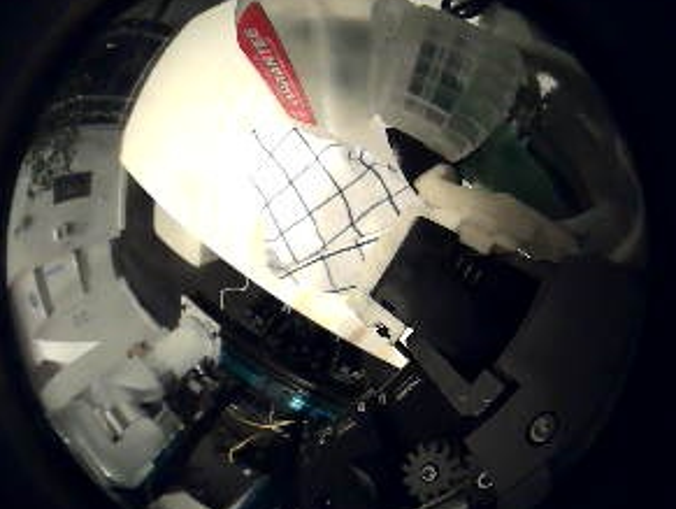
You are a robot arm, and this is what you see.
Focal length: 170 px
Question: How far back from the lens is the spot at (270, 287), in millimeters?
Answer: 338 mm.

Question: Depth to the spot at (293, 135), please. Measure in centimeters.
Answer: 22.6 cm.

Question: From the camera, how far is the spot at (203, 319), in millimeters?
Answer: 323 mm.

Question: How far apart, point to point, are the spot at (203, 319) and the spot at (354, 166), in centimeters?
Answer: 43.1 cm.

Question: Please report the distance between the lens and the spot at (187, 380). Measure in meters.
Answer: 0.341 m.

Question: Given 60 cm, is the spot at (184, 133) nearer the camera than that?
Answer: Yes.

